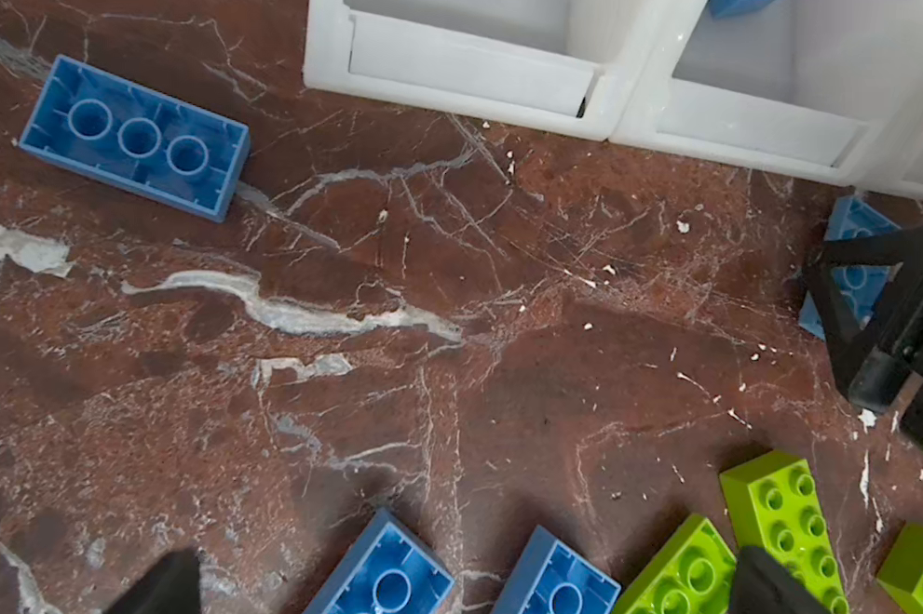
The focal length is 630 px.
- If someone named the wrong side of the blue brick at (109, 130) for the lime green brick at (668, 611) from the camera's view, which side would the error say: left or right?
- left
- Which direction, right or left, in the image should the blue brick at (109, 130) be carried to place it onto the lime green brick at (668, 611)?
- right
